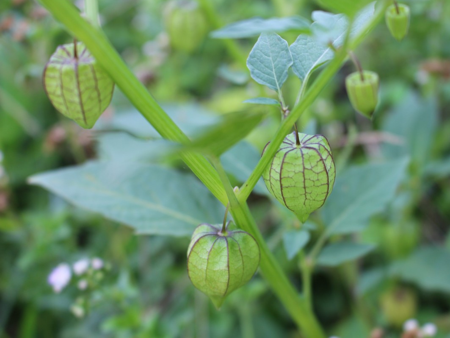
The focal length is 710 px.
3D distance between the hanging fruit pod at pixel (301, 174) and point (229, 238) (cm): 3.0
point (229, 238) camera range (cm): 20.8
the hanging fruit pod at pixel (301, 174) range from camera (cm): 19.7
